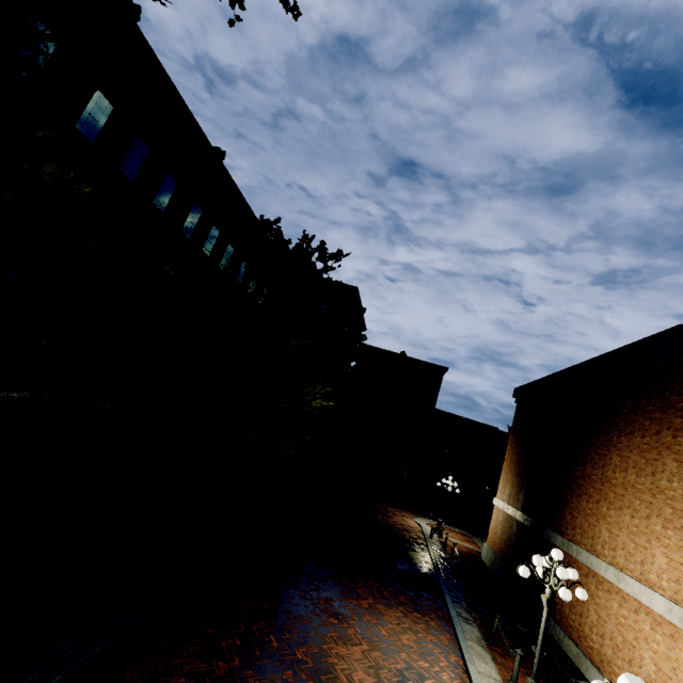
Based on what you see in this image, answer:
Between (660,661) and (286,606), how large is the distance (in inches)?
345

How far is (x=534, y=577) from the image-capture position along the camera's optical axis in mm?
13953

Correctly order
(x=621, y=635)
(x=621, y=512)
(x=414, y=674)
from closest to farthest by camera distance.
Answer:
(x=414, y=674)
(x=621, y=635)
(x=621, y=512)

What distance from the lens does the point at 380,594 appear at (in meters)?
11.6

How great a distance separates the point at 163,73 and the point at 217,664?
1552 cm

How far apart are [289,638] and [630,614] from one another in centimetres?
871

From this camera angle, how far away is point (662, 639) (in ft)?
25.5

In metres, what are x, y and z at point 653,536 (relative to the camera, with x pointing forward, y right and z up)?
(8.80, 8.04, -5.02)

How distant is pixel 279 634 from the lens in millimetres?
7996

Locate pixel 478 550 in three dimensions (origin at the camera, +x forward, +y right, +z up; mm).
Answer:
(21656, 8696, -13231)

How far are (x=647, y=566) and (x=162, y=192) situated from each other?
62.0ft

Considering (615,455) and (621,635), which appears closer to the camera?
(621,635)

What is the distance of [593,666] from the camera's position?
9.41 meters

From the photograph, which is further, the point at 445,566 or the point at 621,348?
the point at 445,566

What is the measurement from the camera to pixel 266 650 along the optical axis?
7363 millimetres

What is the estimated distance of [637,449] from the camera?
33.6 ft

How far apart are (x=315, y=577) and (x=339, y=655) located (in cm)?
343

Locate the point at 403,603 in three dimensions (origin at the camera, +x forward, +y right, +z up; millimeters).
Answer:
(11570, 2115, -8877)

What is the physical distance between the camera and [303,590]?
10.2 metres

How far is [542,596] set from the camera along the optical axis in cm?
807

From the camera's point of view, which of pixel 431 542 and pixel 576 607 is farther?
pixel 431 542

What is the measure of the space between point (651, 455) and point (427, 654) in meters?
8.29

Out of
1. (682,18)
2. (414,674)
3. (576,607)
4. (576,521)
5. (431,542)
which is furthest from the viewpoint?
(682,18)
